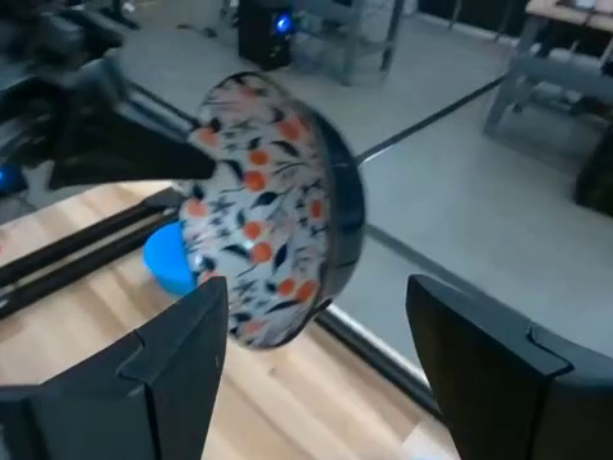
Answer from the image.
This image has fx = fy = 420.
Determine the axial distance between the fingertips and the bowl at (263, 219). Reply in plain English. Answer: 12.8 cm ahead.
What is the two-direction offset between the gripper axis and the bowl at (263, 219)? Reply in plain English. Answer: Go 2.4 cm to the left and 2.3 cm down.
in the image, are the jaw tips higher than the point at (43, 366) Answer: Yep.
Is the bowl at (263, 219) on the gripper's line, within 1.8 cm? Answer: Nope.
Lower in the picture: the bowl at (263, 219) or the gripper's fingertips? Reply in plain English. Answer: The gripper's fingertips are lower in the picture.
